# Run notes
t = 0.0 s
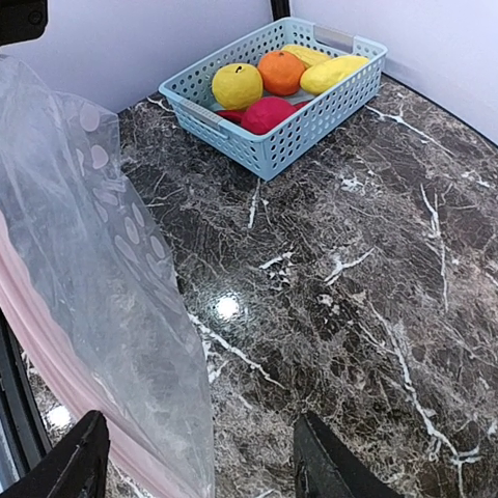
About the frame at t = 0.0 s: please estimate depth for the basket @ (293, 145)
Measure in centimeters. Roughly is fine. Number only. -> 42
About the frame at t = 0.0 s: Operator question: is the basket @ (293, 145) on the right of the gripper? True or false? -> True
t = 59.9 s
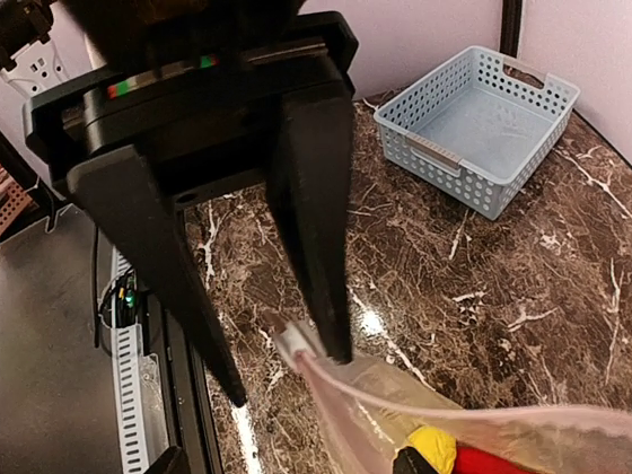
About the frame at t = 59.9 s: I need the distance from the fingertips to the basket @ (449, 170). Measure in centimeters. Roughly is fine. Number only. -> 44
